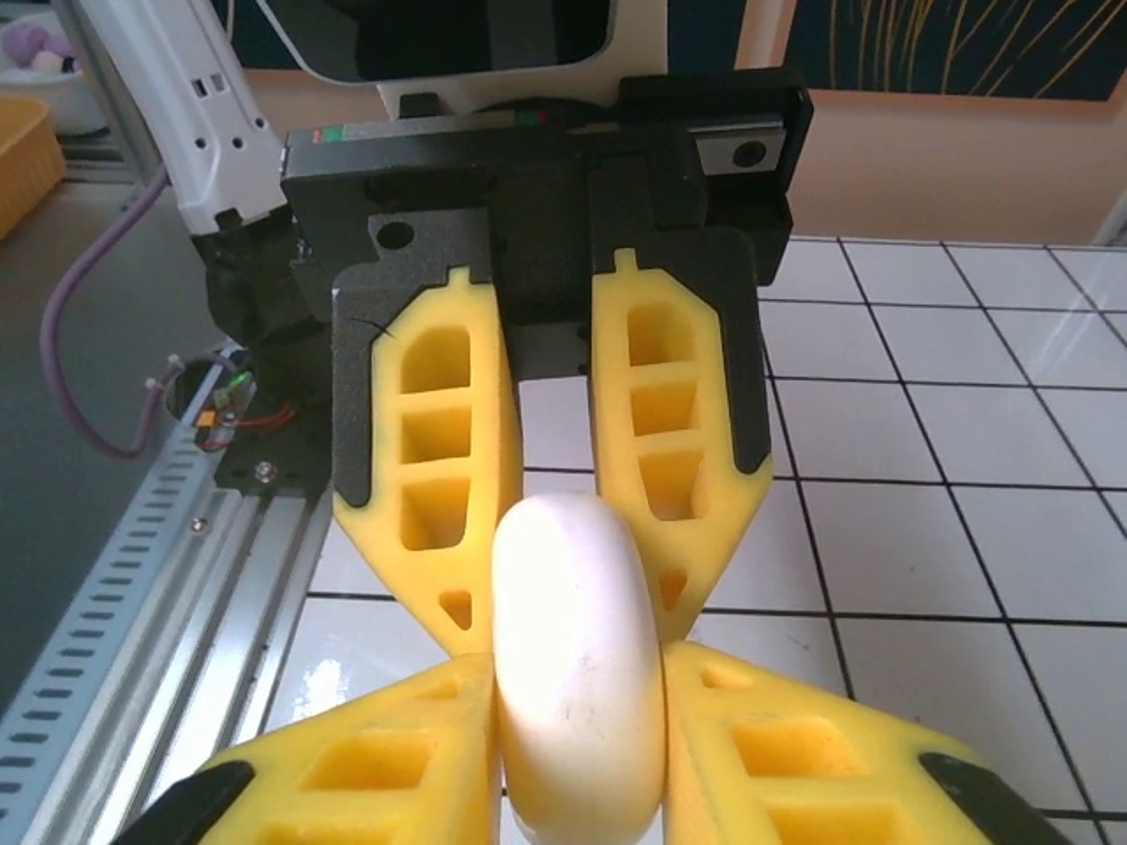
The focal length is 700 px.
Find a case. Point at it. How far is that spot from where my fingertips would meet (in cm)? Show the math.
Where the fingertips would meet: at (578, 686), depth ≈ 9.3 cm
Case: at (578, 669), depth ≈ 7.7 cm
Forward = object depth - fingertip depth = 7.7 - 9.3 = -1.6 cm
Right of the fingertips ≈ 0.0 cm
Down from the fingertips ≈ -0.8 cm
Total distance = sqrt(forward^2 + right^2 + down^2) = sqrt((-1.6)^2 + 0.0^2 + (-0.8)^2) = 1.8 cm
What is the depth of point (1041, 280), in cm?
62.7
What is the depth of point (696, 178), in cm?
11.6
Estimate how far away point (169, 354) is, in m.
0.54
